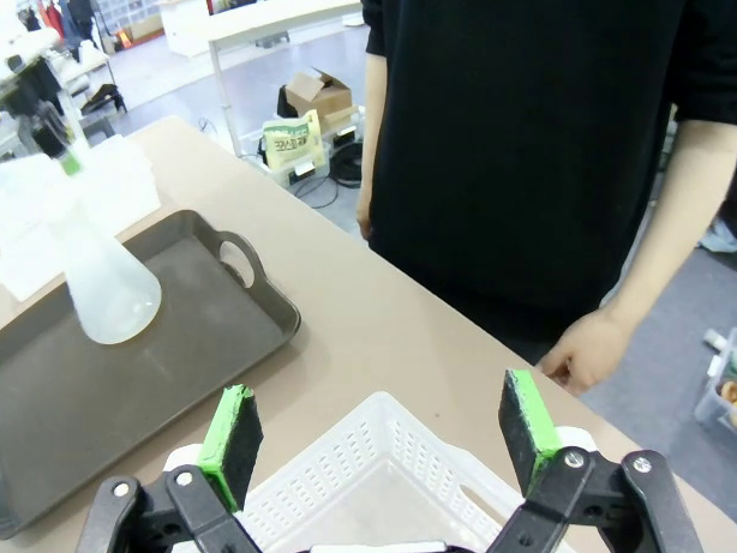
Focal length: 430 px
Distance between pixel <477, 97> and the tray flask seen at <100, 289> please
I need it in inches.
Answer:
15.9 in.
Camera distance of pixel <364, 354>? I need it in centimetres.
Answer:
39.1 cm.
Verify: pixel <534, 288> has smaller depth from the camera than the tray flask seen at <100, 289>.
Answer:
No.
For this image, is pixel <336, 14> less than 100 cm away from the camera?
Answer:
No.
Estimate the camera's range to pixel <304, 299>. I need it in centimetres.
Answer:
44.5 cm.
